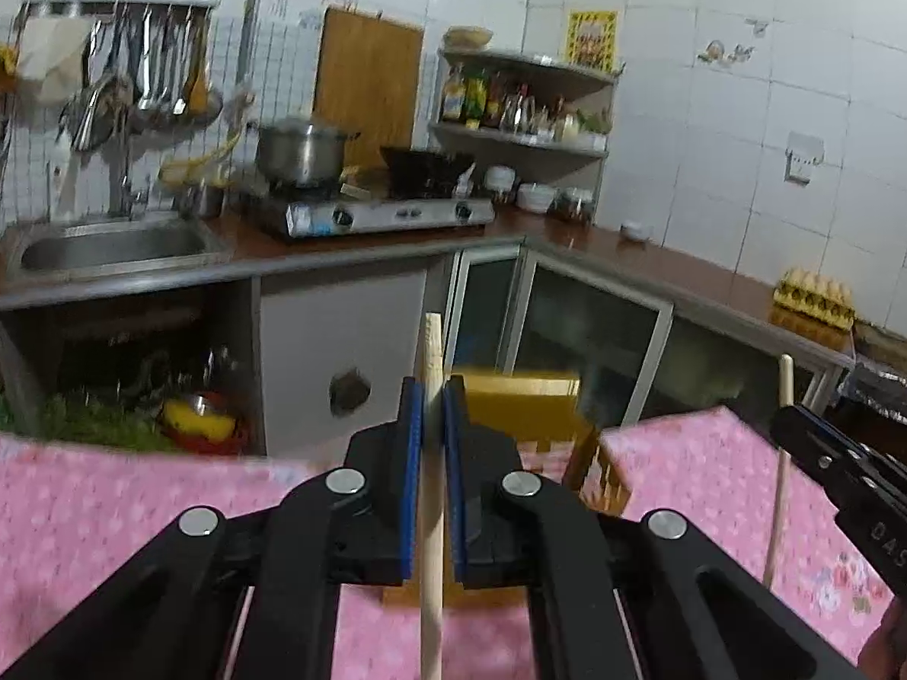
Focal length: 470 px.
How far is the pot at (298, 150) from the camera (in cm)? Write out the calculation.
Actual size: about 17.4 cm
Edges: (293, 187), (310, 121)
Size in pixels = sqrt((310 - 293)^2 + (187 - 121)^2) = 68 px
Distance from the camera = focal length * actual size / size in pixels = 470 * 17.4 / 68 = 120.3 cm
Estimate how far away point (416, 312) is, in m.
1.403
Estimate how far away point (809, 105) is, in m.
1.174
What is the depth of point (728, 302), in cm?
109.9
